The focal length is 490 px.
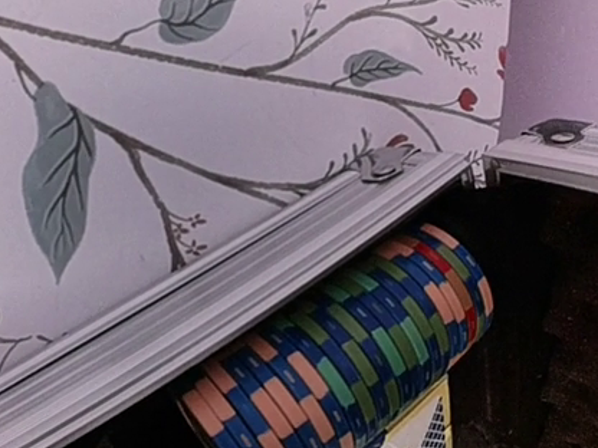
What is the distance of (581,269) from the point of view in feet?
0.398

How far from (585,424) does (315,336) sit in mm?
116

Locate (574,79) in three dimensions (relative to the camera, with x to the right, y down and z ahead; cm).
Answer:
(14.2, -7.2, 21.7)

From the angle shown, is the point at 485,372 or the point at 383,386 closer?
the point at 383,386

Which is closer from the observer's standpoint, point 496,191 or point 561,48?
point 496,191

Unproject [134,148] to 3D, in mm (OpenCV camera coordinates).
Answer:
(-36, -16, 101)

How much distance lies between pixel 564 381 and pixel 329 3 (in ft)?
0.467

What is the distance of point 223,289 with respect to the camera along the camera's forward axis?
9.7cm

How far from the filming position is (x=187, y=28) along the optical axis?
0.103m

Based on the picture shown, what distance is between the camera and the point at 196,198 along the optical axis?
4.43 inches

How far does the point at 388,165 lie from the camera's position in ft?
0.418

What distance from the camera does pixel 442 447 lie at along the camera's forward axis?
14.5 cm

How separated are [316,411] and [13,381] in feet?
0.207

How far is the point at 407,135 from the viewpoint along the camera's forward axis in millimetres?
150

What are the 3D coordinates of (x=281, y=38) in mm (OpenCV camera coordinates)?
(-4, -47, 118)

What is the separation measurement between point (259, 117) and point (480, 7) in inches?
4.19

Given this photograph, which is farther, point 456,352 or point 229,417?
point 456,352

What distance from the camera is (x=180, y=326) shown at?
0.292 feet

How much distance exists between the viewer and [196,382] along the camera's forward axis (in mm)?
90

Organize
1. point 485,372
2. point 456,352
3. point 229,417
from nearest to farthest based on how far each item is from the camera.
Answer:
point 229,417
point 456,352
point 485,372

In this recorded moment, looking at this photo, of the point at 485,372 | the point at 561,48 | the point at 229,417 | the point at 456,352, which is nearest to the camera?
the point at 229,417
